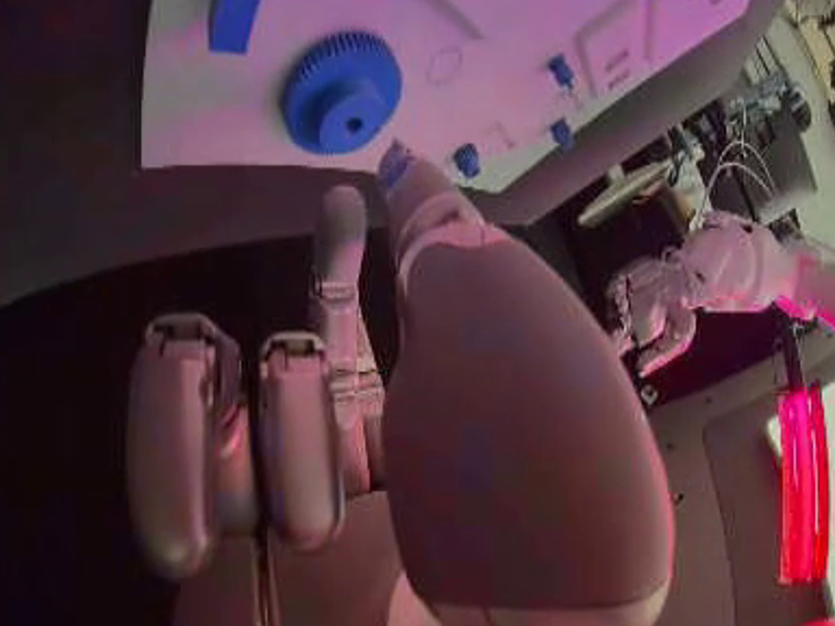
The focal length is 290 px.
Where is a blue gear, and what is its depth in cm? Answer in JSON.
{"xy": [346, 88], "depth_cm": 11.1}
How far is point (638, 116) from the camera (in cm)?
32.5
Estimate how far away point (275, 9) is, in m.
0.079
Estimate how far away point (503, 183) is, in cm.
36.8
